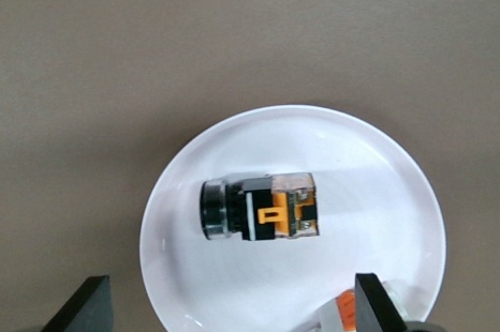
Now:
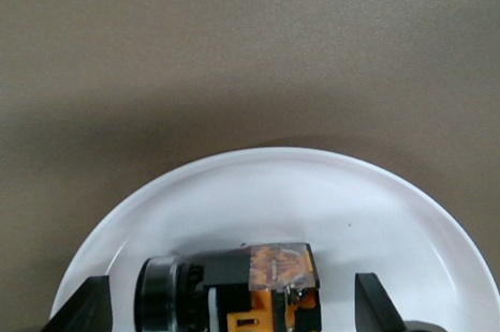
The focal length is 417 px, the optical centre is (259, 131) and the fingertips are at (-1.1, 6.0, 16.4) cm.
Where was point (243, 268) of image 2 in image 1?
[267, 183]
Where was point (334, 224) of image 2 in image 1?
[327, 159]
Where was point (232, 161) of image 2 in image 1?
[258, 115]
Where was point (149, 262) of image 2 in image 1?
[206, 184]
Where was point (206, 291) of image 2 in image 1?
[245, 194]
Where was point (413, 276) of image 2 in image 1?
[381, 196]
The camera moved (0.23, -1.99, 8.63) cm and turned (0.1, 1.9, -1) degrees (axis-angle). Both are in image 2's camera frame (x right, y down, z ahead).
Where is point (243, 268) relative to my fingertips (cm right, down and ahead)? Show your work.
Match in image 1: (267, 183)
Lens distortion: small
With the camera's turn undone = (267, 183) rotated by (-0.1, -1.9, 1) degrees = (252, 184)
Shift in y = 184 - 268 = -84 px
Pixels from centre = 184 - 131 = 53 px
Depth = (focal length * move down - pixels from centre * move ahead) / shift = (417 * (-1.99) - 53 * 8.63) / (-84) = (-829.83 - 457.39) / (-84) = -1287.22 / (-84) = 15.3 cm
Right of the camera = (x - centre x) * depth / focal length = (243 - 259) * 15.3 / 417 = -0.6 cm
Down from the camera = (y - centre y) * depth / focal length = (268 - 131) * 15.3 / 417 = 5.0 cm
Offset = (right, down, depth) - fingertips = (-0.6, 5.0, 15.3) - (-1.1, 6.0, 16.4) = (0.5, -1.0, -1.1) cm
Between the fingers? yes
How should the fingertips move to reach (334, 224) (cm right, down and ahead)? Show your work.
Match in image 1: (327, 159)
Lens distortion: small
With the camera's turn undone = (327, 159) rotated by (-0.1, -1.9, 1) degrees = (312, 161)
Shift in y = 161 - 224 = -63 px
Pixels from centre = 161 - 131 = 30 px
Depth = (focal length * move down - pixels from centre * move ahead) / shift = (417 * (-1.99) - 30 * 8.63) / (-63) = (-829.83 - 258.9) / (-63) = -1088.73 / (-63) = 17.3 cm
Right of the camera = (x - centre x) * depth / focal length = (334 - 259) * 17.3 / 417 = 3.1 cm
Down from the camera = (y - centre y) * depth / focal length = (224 - 131) * 17.3 / 417 = 3.9 cm
Offset = (right, down, depth) - fingertips = (3.1, 3.9, 17.3) - (-1.1, 6.0, 16.4) = (4.2, -2.1, 0.9) cm
Between the fingers? no
